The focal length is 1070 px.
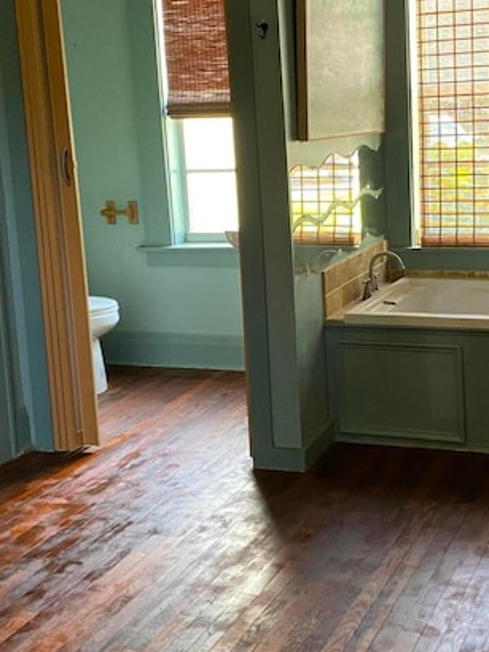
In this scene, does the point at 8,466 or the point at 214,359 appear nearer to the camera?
the point at 8,466

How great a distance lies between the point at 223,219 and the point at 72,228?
1582mm

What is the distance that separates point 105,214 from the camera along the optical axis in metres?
6.00

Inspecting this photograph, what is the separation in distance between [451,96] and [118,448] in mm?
2223

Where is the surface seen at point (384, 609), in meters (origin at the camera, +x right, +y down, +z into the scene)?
(0.41, 0.82, 3.10)

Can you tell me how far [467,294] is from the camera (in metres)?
4.96

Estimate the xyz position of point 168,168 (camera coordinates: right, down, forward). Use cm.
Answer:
(-41, -86, 579)

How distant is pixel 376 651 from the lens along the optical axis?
2.88 meters

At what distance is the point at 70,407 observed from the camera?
15.0 ft

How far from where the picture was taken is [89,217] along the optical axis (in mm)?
6059

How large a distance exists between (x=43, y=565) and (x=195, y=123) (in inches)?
114

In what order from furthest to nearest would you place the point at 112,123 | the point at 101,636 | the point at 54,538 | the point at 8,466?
the point at 112,123
the point at 8,466
the point at 54,538
the point at 101,636

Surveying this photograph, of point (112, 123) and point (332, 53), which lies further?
point (112, 123)

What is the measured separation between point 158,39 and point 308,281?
210 cm

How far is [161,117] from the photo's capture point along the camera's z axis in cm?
572

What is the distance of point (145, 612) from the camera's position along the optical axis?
319 centimetres

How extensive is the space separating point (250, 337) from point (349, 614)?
134 centimetres

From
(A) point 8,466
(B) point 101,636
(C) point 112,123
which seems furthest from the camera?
(C) point 112,123

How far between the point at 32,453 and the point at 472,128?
248 cm

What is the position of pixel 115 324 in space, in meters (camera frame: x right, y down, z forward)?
(-0.67, -0.01, 5.59)

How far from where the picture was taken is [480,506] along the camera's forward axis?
12.5ft

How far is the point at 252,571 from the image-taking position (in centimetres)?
341
